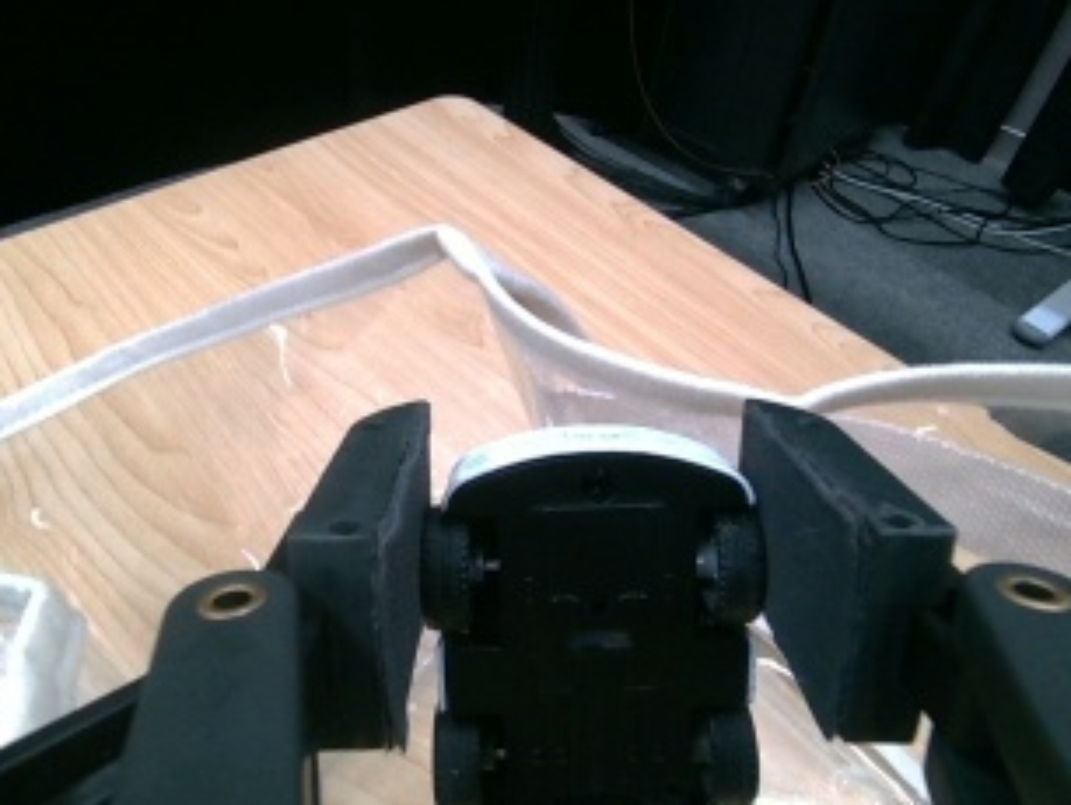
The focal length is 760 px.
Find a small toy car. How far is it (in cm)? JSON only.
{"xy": [593, 617], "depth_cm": 9.3}
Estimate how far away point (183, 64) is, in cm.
96.4
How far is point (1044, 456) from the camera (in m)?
0.394
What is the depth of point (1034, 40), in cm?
177.3
